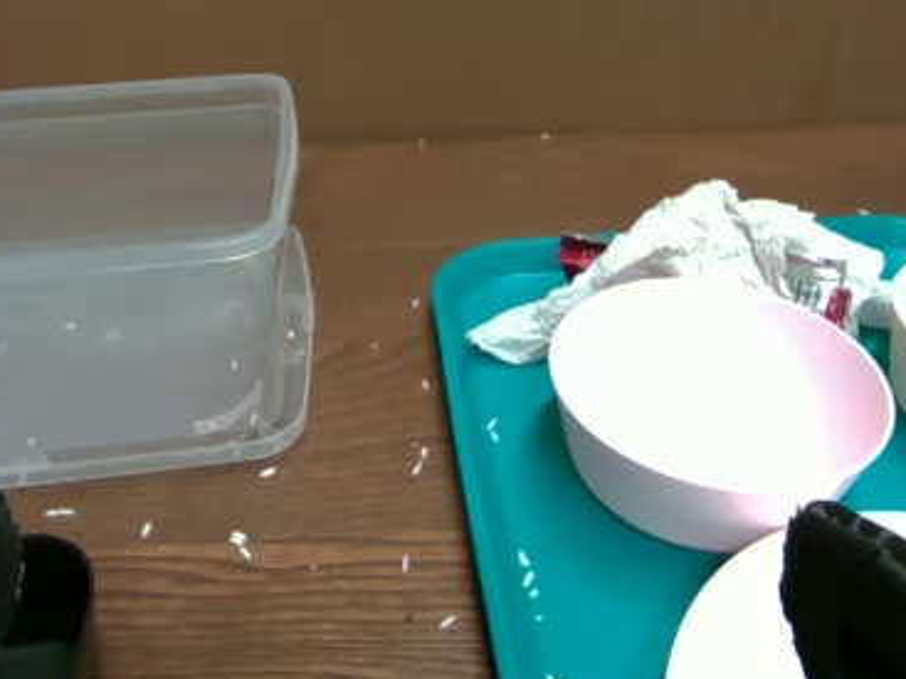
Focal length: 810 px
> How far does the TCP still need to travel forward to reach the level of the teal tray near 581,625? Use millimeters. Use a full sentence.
Ignoring sideways offset, the teal tray near 581,625 is ahead of the fingertips along the tool axis by 110 mm.
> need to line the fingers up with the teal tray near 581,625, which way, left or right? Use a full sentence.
The teal tray near 581,625 lies to the gripper's right.
